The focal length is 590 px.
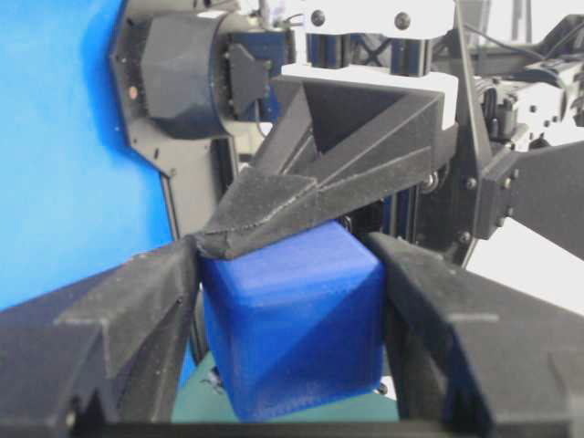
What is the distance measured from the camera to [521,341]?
0.083 metres

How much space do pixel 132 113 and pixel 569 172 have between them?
41.7 cm

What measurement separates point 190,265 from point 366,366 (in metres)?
0.051

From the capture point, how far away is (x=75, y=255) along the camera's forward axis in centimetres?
52.9

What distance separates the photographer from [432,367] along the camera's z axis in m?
0.123

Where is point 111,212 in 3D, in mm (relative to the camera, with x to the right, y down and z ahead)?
(-169, -14, 568)

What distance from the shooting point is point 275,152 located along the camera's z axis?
186mm

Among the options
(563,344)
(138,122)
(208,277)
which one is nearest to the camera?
(563,344)

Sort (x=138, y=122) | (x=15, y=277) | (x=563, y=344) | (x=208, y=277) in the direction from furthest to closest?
(x=138, y=122), (x=15, y=277), (x=208, y=277), (x=563, y=344)

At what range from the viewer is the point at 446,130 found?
0.205 m

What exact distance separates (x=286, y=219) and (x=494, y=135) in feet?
0.513

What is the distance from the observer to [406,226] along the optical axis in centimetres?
23.9

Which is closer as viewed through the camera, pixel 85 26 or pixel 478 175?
pixel 478 175

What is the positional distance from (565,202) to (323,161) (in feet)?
0.417

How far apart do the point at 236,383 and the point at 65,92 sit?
42.4 cm

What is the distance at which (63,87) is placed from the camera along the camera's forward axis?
1.624ft

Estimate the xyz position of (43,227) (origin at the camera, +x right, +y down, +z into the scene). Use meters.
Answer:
(-0.203, 0.001, 0.491)

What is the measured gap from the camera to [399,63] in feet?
0.683

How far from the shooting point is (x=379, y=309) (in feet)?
0.463

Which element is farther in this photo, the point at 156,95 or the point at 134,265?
the point at 156,95

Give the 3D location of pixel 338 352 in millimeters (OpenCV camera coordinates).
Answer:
(12, 31, 144)

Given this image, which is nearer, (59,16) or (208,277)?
(208,277)

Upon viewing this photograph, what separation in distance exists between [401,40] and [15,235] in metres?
0.371
